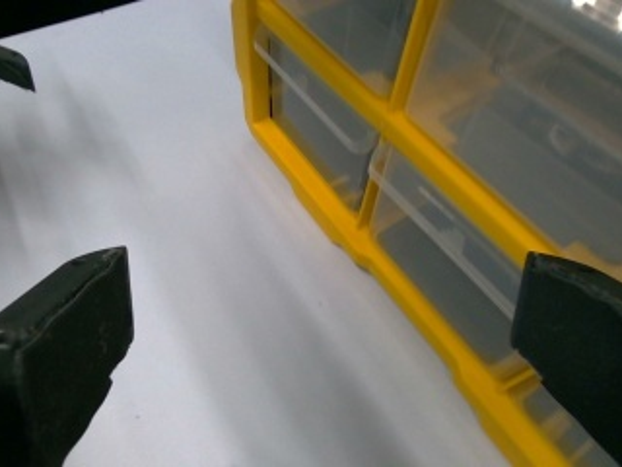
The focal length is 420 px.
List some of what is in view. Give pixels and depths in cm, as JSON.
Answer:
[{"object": "organizer", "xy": [354, 224], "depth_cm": 28.0}]

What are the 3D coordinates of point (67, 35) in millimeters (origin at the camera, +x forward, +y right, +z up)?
(419, -254, 206)

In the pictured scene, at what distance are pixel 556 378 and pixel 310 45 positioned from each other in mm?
196

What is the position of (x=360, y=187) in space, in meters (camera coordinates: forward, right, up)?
(0.257, 0.029, 0.027)

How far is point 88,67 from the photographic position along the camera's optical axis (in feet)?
1.29

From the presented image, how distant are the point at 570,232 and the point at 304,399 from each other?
0.527ft

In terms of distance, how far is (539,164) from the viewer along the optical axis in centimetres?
15.3

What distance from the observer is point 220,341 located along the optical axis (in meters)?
0.26

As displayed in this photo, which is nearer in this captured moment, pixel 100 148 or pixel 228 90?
pixel 100 148

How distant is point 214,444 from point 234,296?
88 mm

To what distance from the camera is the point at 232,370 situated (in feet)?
0.81

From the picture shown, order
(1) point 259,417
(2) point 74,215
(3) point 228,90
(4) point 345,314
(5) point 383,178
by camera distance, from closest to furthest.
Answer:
(5) point 383,178
(1) point 259,417
(4) point 345,314
(2) point 74,215
(3) point 228,90

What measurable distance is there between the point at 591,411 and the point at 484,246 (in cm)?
10.8

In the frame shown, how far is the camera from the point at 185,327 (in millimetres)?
260

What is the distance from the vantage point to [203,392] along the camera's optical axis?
240mm

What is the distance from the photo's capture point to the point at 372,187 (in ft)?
0.79

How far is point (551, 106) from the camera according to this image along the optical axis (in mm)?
139

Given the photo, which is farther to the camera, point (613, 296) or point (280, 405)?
point (280, 405)
